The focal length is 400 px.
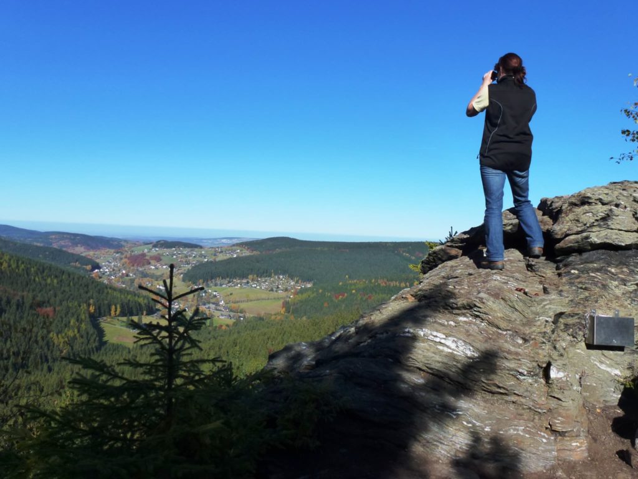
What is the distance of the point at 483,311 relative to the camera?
7.58 metres

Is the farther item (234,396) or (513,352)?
(513,352)

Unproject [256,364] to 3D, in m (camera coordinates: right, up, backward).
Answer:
(-11.48, -22.90, -73.94)

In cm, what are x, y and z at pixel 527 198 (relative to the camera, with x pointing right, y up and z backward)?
(464, 91, -898)

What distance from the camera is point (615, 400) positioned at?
6.54 metres

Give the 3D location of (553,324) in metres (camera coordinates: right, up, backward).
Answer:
(4.31, -1.56, -7.41)

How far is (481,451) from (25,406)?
5.38 m

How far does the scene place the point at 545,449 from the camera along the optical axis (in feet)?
18.4

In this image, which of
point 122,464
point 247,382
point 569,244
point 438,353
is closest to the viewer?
point 122,464

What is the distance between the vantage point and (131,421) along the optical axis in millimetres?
3871

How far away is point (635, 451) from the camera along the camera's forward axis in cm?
559

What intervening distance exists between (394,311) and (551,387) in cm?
307

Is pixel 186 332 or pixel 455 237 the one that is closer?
pixel 186 332

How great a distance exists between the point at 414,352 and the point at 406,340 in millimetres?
271

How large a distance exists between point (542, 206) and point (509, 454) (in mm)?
8616

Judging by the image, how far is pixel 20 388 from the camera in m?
14.2

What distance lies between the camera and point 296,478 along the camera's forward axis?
457 centimetres

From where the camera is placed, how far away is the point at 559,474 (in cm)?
536

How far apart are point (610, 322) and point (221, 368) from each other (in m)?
6.69

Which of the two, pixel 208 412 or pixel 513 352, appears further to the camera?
pixel 513 352

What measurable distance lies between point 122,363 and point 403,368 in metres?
4.18

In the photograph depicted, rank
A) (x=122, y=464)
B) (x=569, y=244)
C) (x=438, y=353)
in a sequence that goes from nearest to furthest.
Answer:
(x=122, y=464) → (x=438, y=353) → (x=569, y=244)

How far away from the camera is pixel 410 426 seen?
543 cm
